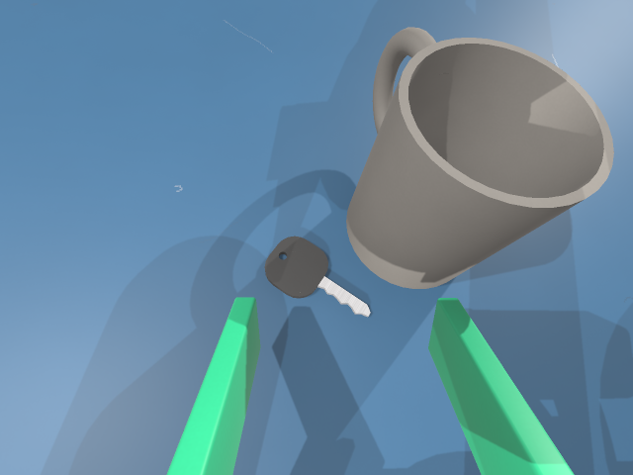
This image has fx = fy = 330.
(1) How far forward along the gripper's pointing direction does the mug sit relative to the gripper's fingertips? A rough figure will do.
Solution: About 53 millimeters.
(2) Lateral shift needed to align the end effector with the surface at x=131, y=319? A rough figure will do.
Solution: Maybe 88 millimeters left.
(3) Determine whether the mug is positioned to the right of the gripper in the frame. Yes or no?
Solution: Yes.
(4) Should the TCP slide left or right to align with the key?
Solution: For the key, it's left.
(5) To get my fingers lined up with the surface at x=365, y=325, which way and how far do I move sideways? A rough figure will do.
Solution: About 12 millimeters right, I think.
